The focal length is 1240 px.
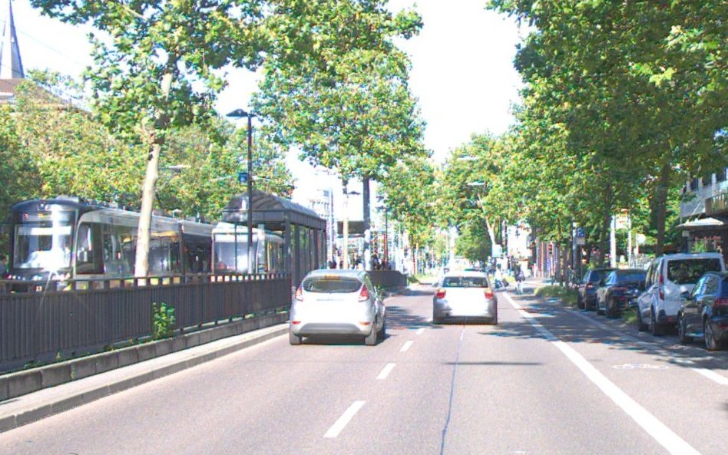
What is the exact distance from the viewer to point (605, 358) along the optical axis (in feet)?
65.0

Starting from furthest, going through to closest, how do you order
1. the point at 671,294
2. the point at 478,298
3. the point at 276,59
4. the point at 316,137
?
the point at 316,137
the point at 478,298
the point at 671,294
the point at 276,59

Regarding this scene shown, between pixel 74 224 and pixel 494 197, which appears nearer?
pixel 74 224

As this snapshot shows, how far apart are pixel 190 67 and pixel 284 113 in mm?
33918

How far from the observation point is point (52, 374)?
47.6ft

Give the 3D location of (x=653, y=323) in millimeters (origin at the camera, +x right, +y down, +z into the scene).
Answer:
(6717, 2126, 28241)

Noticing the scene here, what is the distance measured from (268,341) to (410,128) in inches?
1311

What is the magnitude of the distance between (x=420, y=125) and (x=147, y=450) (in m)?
47.1

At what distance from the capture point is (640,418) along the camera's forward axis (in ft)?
40.3

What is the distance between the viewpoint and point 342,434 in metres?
11.2

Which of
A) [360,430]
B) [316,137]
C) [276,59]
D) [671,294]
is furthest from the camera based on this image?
[316,137]

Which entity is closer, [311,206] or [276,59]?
[276,59]

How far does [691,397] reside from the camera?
14.2 m

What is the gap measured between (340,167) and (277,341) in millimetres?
31476

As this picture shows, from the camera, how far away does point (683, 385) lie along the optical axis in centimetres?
1570

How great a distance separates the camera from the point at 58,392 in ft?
45.3

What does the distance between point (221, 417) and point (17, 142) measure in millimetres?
62364

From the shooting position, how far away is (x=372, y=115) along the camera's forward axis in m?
54.9

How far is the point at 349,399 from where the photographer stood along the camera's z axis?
1412cm

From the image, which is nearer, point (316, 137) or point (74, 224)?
point (74, 224)

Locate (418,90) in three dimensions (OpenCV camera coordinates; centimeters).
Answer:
(261, -630, 6005)

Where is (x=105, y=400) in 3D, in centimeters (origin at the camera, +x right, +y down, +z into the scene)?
(-283, 183, 1403)

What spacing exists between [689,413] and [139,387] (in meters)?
6.85
